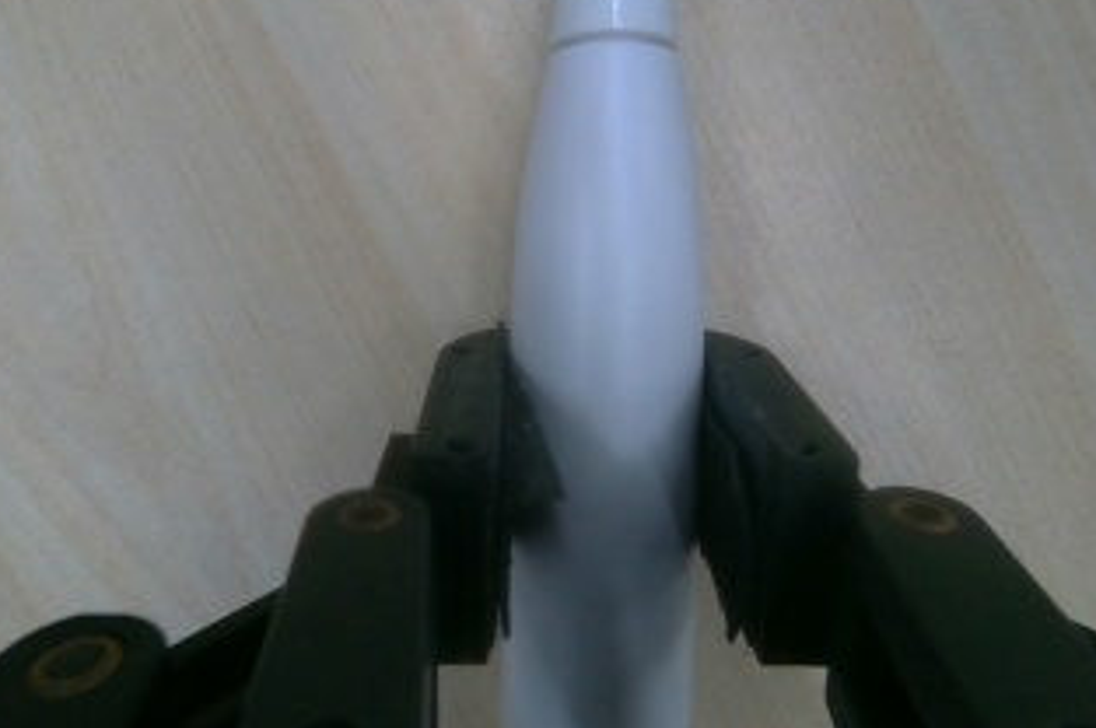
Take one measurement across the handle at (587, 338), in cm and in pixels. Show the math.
Real span ≈ 2.2 cm
Opposite edges: (512, 338), (701, 340)
Apparent span = sqrt((701 - 512)^2 + (340 - 338)^2) = 189 px
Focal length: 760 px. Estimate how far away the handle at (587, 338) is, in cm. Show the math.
Distance from the camera = focal length * real span / apparent span = 760 * 2.2 / 189 = 8.8 cm
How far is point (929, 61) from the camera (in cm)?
10.9
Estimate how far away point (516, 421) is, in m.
0.088
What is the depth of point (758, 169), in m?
0.111
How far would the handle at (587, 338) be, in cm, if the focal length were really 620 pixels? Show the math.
Distance from the camera = focal length * real span / apparent span = 620 * 2.2 / 189 = 7.2 cm
